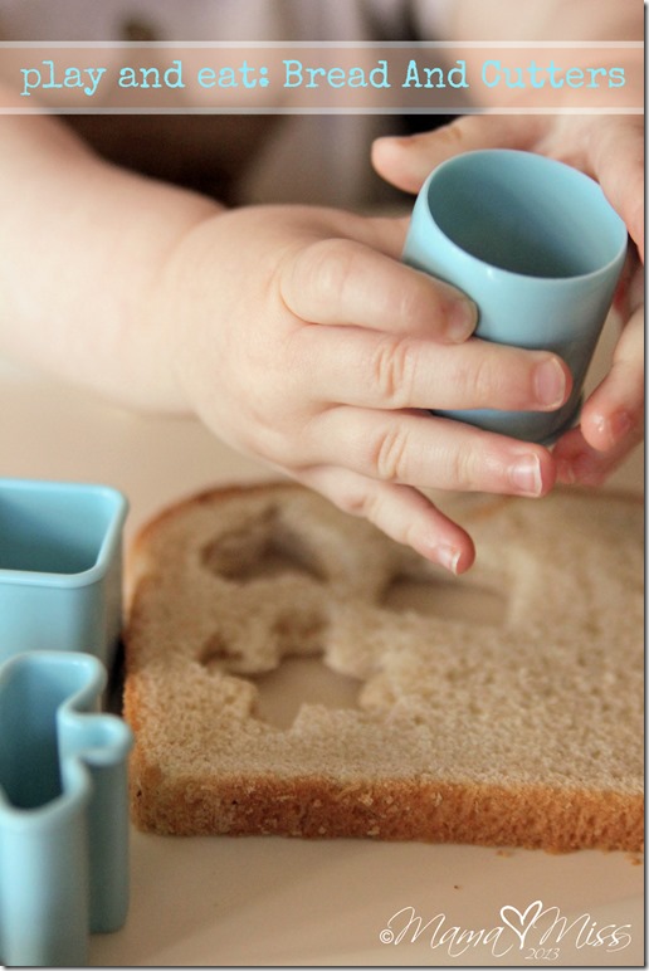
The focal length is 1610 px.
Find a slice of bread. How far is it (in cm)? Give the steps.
Position in the image: (419, 660)
Opposite edges: (128, 664), (642, 683)
Size in the image = sqrt((642 - 128)**2 + (683 - 664)**2) = 514 px
Actual size ~ 10.0 cm
Depth = focal length * actual size / size in the image = 1610 * 10.0 / 514 = 31.3 cm
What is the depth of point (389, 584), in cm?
34.5
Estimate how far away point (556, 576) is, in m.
0.345
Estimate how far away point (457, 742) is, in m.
0.298
